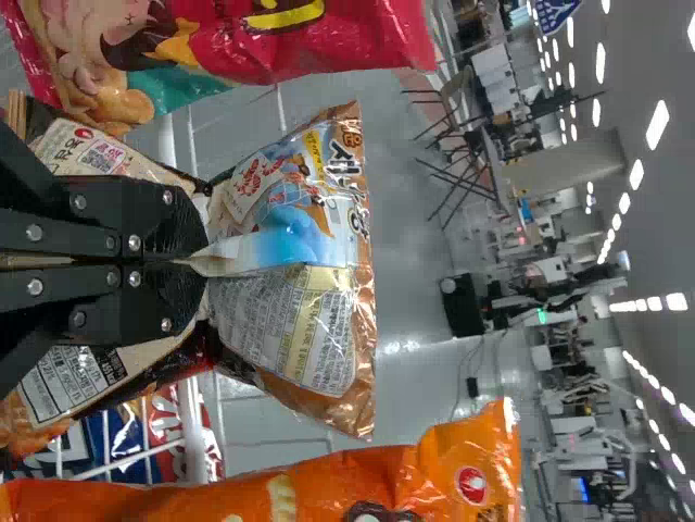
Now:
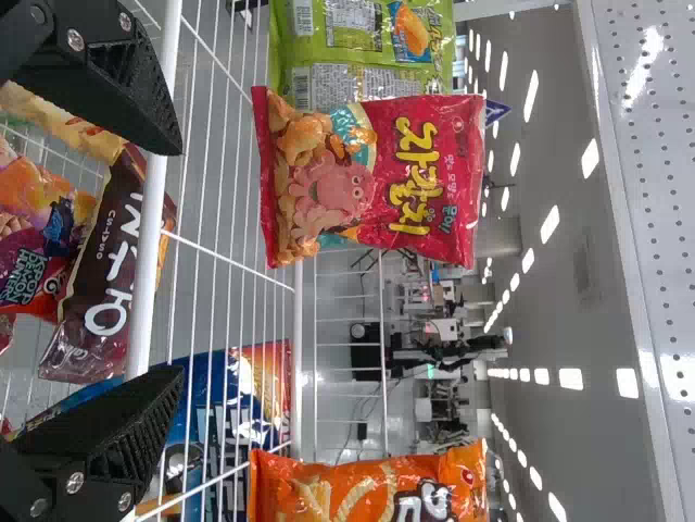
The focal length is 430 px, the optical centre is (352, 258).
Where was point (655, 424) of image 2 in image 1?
out of view
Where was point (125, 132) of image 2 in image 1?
moved
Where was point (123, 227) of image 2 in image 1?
out of view
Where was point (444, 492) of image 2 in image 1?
out of view
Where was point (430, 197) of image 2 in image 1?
out of view
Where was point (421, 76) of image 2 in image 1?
out of view
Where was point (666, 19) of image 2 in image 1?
out of view
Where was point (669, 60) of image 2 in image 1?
out of view
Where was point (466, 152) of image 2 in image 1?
out of view
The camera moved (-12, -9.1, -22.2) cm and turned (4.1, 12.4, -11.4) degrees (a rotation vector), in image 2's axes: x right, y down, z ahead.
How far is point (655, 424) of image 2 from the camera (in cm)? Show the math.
Same point in image 1: out of view, so can't triangulate
Depth by eye ≈ 38.7 cm
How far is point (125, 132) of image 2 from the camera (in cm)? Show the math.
Same point in image 1: it moved, so can't triangulate
Depth by eye ≈ 13.6 cm
